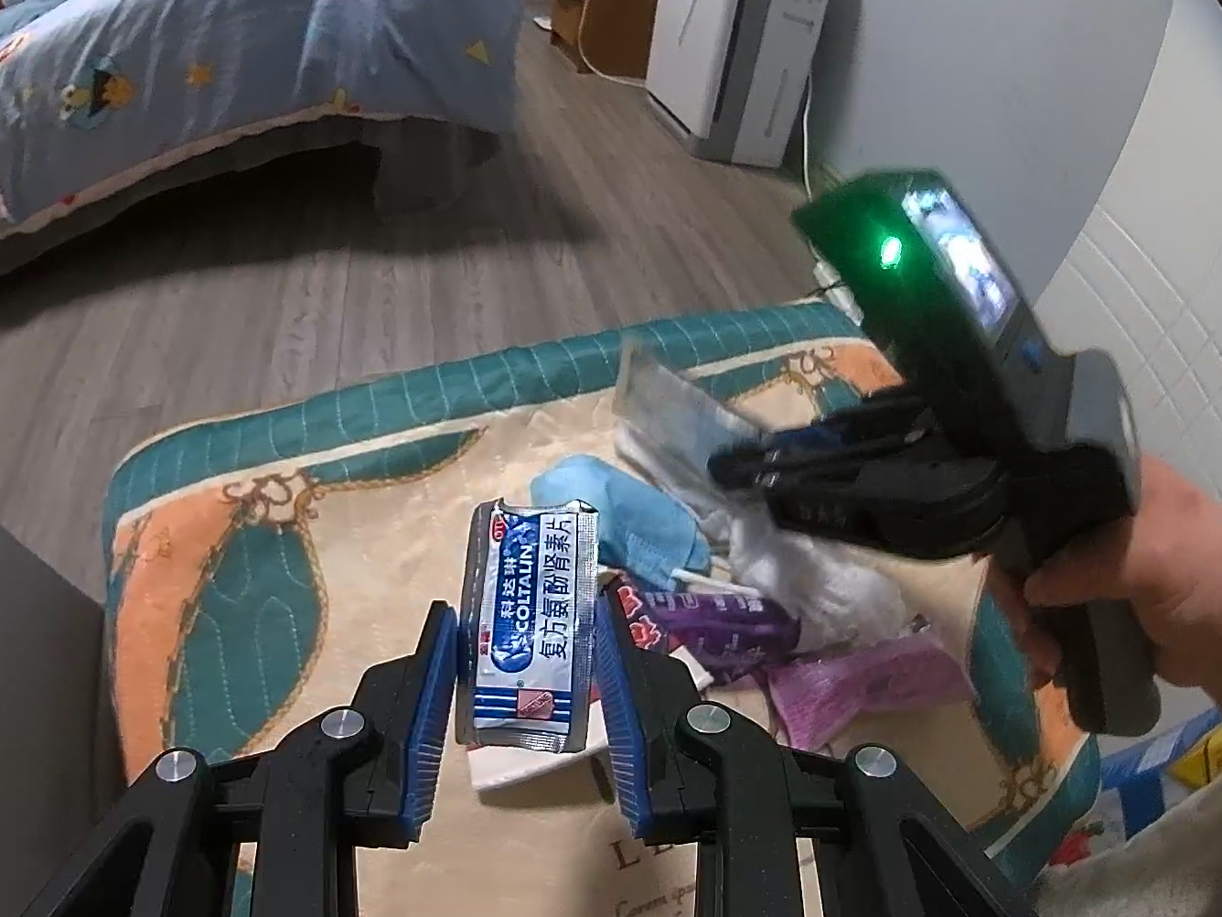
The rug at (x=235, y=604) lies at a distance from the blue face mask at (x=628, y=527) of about 186mm.
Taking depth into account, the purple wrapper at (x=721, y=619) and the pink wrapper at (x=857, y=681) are 77mm apart.
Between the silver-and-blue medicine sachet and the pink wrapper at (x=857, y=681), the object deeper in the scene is the pink wrapper.
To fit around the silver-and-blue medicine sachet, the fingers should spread 27mm.
